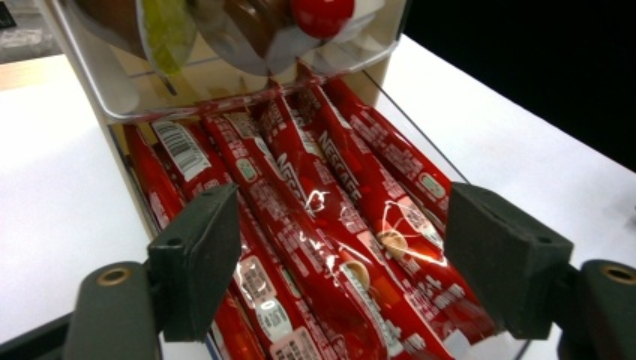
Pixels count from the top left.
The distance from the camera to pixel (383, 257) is 14cm.
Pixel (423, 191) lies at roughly 15cm from the camera.
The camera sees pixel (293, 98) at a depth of 18cm.
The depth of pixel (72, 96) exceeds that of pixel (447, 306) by 14cm.
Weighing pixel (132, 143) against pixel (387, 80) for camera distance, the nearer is pixel (132, 143).
